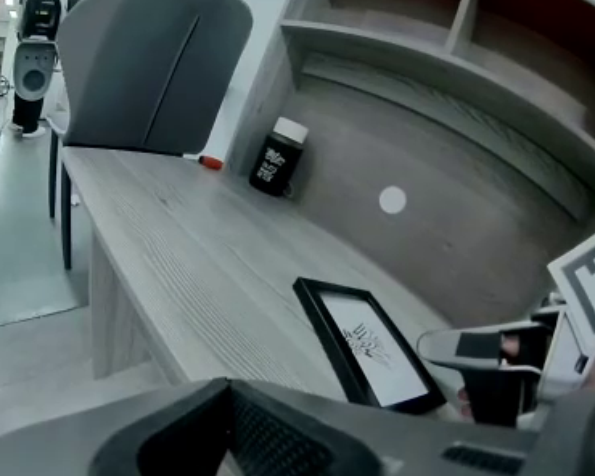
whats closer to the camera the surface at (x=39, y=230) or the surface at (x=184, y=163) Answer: the surface at (x=184, y=163)
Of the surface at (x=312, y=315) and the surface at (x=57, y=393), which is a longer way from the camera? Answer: the surface at (x=57, y=393)
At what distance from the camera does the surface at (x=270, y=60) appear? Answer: approx. 439 millimetres
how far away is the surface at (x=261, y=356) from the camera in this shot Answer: approx. 154 millimetres
